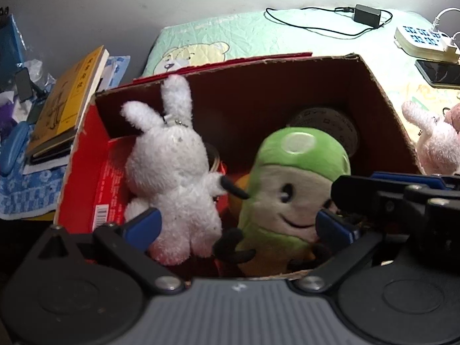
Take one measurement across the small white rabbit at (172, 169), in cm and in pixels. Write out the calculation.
True span ~ 7.4 cm
Edges: (125, 171), (209, 169)
Apparent span = sqrt((209 - 125)**2 + (171 - 169)**2) = 84 px
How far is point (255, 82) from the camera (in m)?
0.245
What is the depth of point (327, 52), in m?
0.435
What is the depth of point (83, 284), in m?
0.050
